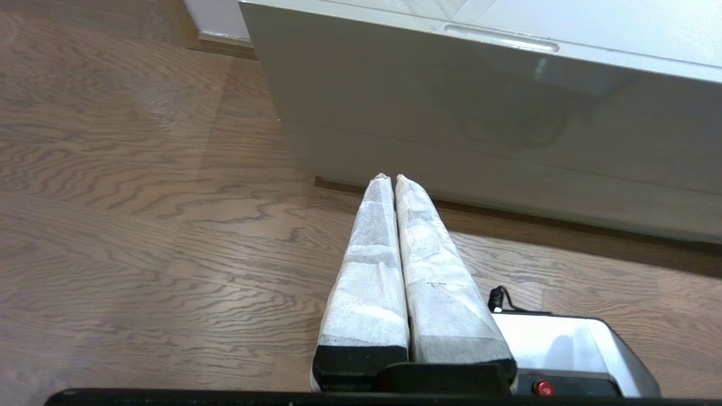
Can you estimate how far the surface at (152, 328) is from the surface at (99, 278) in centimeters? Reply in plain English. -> approx 20.1cm
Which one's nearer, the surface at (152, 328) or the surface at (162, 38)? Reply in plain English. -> The surface at (152, 328) is nearer.
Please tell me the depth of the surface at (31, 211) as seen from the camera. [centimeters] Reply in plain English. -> Roughly 100.1cm.
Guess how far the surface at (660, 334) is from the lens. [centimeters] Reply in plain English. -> Approximately 92.4cm.
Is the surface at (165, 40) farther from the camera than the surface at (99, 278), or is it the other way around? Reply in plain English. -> That would be the surface at (165, 40).
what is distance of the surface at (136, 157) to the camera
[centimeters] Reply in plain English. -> I'd say 104.4cm.
